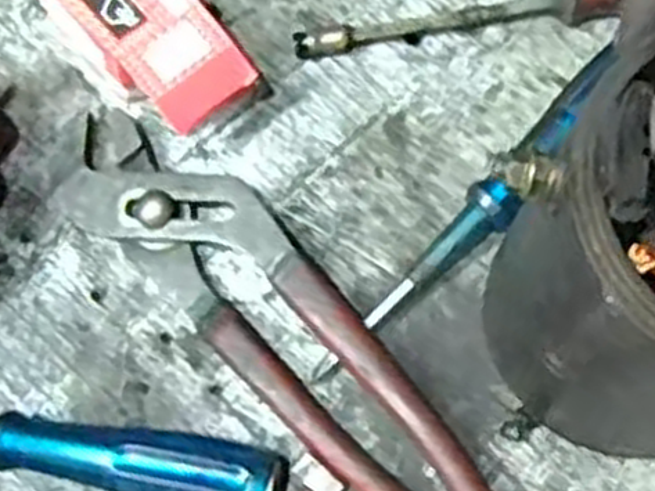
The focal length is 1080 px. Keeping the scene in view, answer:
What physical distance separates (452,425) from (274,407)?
0.227 feet

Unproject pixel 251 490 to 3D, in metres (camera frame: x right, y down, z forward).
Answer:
(-0.027, 0.087, 0.387)

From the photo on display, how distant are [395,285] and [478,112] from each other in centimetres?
8.5

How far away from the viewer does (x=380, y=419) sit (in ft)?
1.377

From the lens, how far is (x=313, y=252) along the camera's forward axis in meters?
0.441

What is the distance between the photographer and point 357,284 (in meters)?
0.438

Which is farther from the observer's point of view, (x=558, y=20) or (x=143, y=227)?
(x=558, y=20)

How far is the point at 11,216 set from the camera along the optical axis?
44.0 centimetres

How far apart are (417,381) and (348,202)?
3.10 inches

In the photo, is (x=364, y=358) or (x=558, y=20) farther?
(x=558, y=20)

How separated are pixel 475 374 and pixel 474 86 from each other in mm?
125

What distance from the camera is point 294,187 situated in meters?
0.449

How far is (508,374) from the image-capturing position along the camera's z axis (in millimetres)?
424

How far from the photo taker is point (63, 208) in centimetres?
43.6

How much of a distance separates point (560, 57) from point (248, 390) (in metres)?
0.199

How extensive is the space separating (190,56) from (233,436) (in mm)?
148

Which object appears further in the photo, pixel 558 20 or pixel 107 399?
pixel 558 20

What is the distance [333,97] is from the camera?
46.1cm

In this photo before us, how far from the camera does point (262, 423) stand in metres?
0.417

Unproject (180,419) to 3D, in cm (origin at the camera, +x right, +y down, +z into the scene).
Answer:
(-5.6, 6.7, 41.7)

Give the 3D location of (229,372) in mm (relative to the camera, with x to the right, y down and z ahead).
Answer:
(-38, 50, 423)
